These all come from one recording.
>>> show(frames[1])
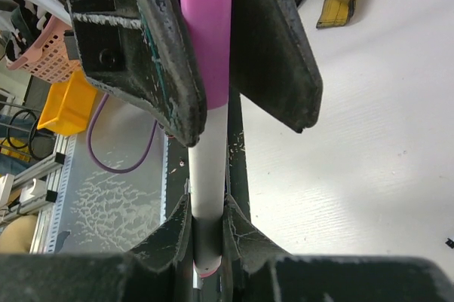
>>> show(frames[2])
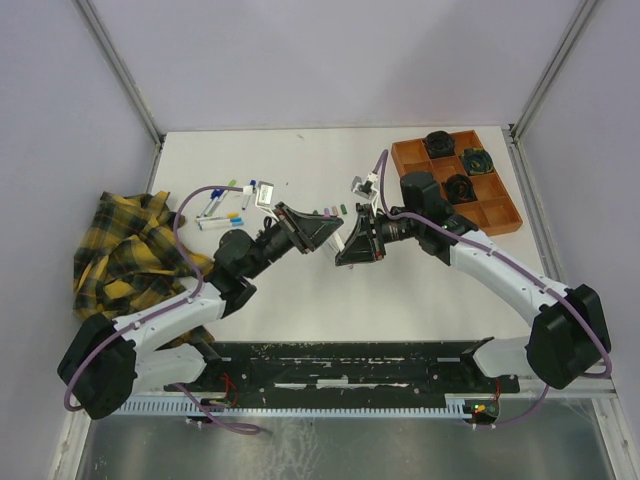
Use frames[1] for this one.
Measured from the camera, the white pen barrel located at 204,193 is 10.2 cm away.
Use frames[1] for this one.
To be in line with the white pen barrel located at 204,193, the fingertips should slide 0.1 cm left.
